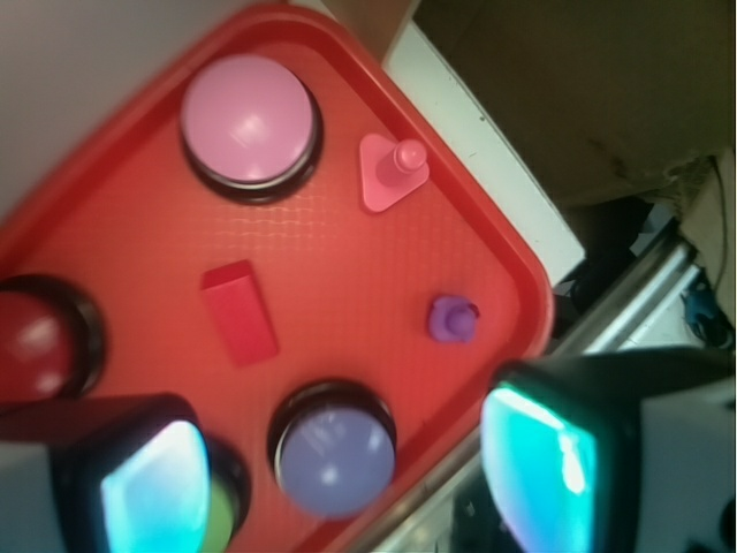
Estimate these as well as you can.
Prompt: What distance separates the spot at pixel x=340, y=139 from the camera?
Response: approx. 23.5 centimeters

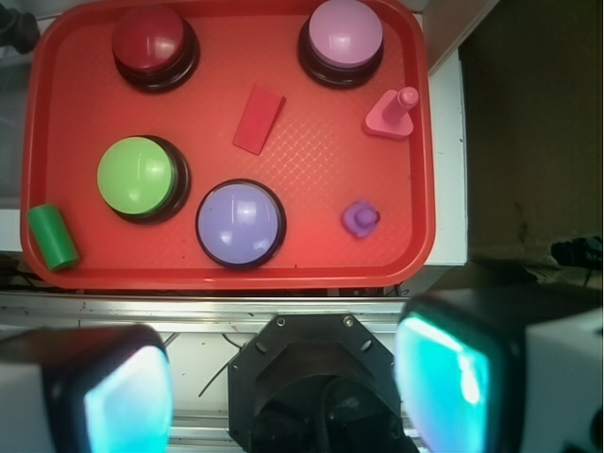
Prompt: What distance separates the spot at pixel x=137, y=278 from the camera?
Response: approx. 28.1 centimeters

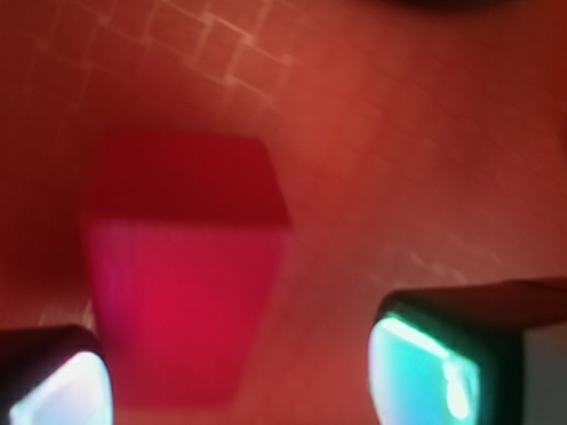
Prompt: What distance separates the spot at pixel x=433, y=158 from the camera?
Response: approx. 8.3 centimeters

